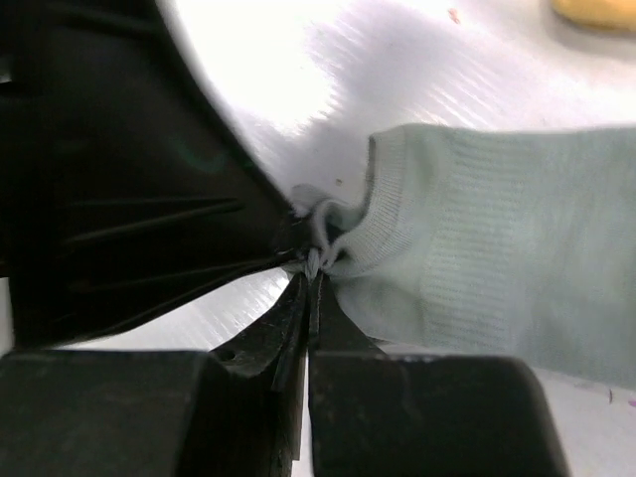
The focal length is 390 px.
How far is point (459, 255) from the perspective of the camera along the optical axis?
135 millimetres

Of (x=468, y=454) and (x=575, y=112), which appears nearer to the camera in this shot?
(x=468, y=454)

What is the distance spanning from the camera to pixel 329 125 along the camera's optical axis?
0.519ft

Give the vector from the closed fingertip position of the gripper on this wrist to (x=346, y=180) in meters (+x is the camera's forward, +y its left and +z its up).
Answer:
(0.005, -0.013, 0.041)

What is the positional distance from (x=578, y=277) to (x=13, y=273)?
147 mm

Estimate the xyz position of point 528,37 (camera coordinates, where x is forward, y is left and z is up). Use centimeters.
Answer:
(13.7, -7.2, 7.1)

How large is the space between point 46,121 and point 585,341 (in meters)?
0.149

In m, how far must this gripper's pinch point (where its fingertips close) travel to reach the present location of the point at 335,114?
0.069

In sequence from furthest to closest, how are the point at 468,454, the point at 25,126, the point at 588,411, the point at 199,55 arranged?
1. the point at 199,55
2. the point at 588,411
3. the point at 25,126
4. the point at 468,454

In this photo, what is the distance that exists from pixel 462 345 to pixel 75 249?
0.116 meters

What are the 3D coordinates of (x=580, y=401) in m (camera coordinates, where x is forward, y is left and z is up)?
(0.127, -0.083, -0.054)

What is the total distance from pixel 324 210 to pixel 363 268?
26 mm

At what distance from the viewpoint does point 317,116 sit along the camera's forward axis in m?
0.160

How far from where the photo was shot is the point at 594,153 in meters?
0.126

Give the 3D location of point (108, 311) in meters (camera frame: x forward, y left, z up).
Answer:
(0.086, 0.048, -0.017)

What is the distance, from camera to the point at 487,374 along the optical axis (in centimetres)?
3.3

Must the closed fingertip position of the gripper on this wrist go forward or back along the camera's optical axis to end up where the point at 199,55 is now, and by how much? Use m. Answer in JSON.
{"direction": "forward", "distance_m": 0.030}

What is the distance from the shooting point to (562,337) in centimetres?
12.4

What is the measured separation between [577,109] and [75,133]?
14.7 centimetres

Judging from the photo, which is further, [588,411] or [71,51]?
[588,411]

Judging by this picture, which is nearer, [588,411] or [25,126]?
[25,126]

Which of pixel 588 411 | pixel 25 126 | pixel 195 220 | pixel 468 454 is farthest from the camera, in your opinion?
pixel 588 411

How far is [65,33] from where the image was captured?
0.198 ft

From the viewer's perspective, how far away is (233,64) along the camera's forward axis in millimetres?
173

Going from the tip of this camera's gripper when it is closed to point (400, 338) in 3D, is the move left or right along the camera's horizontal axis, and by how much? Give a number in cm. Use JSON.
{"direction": "right", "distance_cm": 3.2}

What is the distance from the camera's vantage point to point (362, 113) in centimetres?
15.4

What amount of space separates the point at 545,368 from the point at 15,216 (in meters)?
0.145
